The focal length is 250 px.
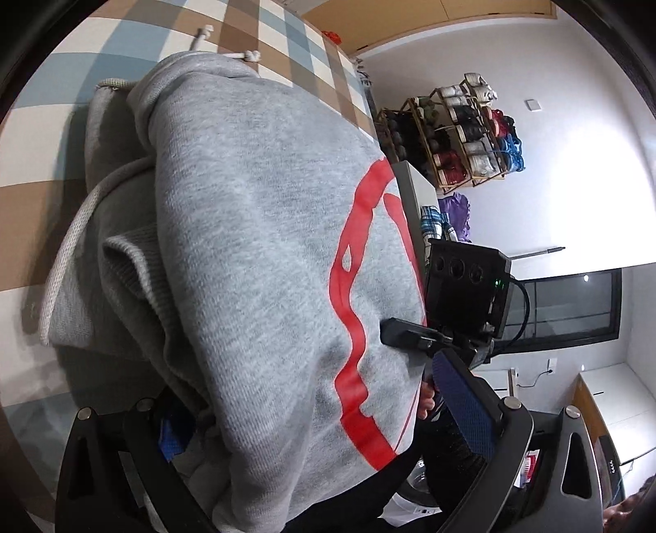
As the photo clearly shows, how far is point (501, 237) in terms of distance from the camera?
110.4 cm

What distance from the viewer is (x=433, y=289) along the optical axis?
202mm

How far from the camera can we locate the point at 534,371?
1426 millimetres

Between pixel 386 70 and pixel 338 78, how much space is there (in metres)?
1.554

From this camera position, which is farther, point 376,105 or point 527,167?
point 376,105

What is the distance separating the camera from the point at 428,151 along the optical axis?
1.110 meters

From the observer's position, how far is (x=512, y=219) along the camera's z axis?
104.6 cm

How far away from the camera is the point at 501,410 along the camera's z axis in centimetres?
6.1

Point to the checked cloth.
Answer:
(283, 32)

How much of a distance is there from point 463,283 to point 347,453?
151mm

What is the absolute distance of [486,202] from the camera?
1.114 metres

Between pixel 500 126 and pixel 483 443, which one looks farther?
pixel 500 126

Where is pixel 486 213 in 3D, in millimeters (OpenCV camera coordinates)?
(843, -346, 1128)

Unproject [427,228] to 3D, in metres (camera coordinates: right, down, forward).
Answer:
(0.179, -0.091, 0.433)

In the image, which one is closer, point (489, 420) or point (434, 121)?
point (489, 420)

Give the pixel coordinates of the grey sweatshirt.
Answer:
(254,254)

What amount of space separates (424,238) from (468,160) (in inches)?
36.39

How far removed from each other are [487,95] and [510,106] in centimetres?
22.7

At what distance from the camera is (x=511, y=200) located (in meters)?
1.028
